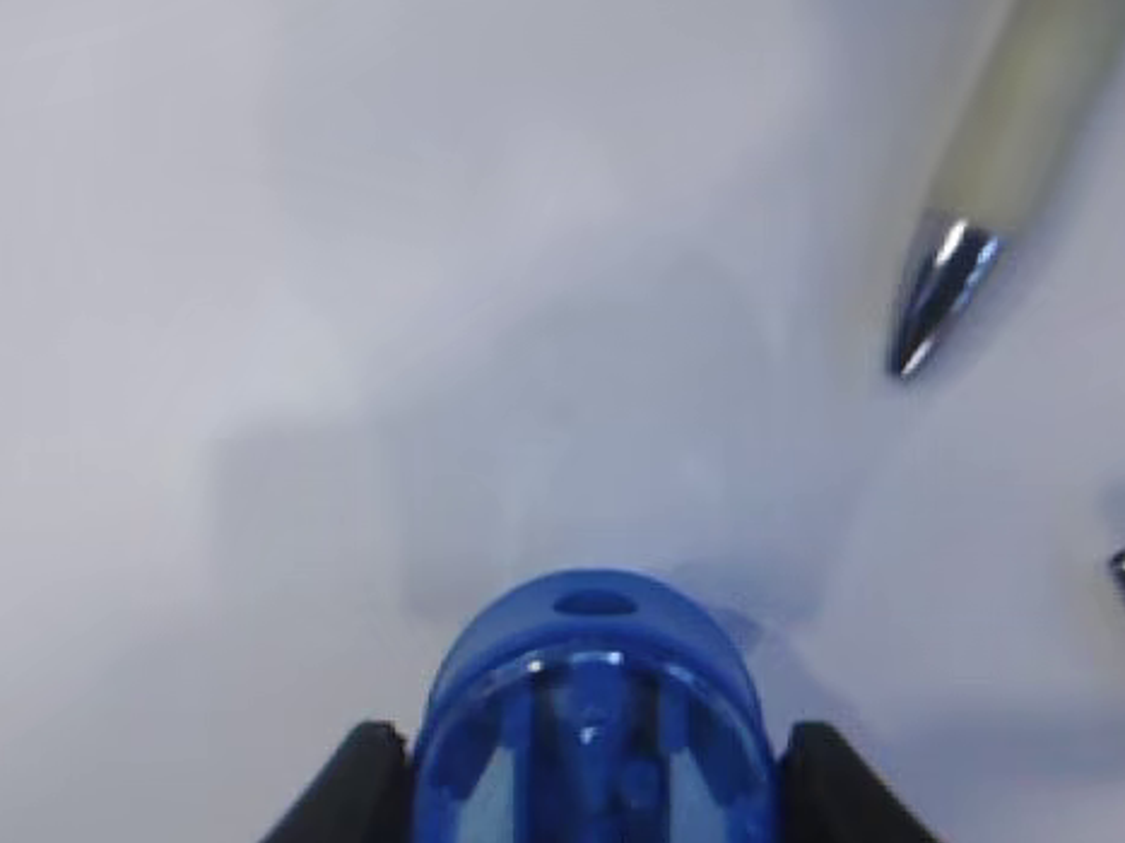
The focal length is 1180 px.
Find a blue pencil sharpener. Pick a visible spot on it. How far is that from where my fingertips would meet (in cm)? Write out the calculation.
Where the fingertips would meet: pixel (585, 757), depth ≈ 12.1 cm
Blue pencil sharpener: pixel (596, 769), depth ≈ 10.9 cm
Ahead = object depth - fingertip depth = 10.9 - 12.1 = -1.2 cm
Right of the fingertips ≈ 0.1 cm
Down from the fingertips ≈ -0.1 cm
Total distance = √(ahead² + right² + down²) = √((-1.2)² + 0.1² + (-0.1)²) = 1.2 cm
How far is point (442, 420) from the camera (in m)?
0.13
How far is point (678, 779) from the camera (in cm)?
10.9
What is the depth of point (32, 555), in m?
0.14
